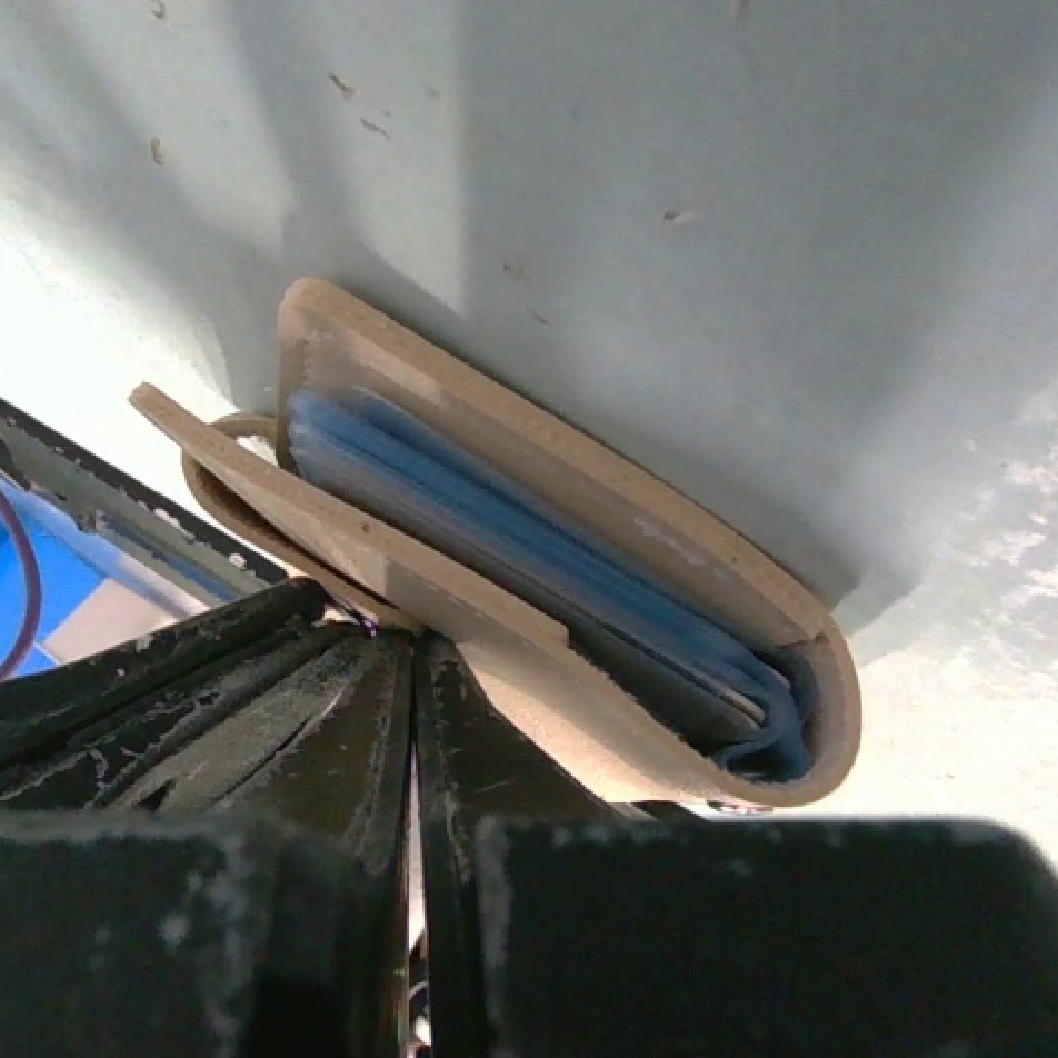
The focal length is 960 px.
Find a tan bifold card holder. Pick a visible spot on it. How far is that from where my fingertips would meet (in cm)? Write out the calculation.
Where the fingertips would meet: pixel (418, 639), depth ~ 14.9 cm
Tan bifold card holder: pixel (352, 352), depth ~ 9.3 cm
Forward = object depth - fingertip depth = 9.3 - 14.9 = -5.6 cm
Right of the fingertips ~ -0.6 cm
Down from the fingertips ~ -3.4 cm
Distance = sqrt(forward**2 + right**2 + down**2) = sqrt((-5.6)**2 + (-0.6)**2 + (-3.4)**2) = 6.6 cm
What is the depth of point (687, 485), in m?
0.084
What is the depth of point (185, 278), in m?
0.113
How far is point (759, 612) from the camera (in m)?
0.089
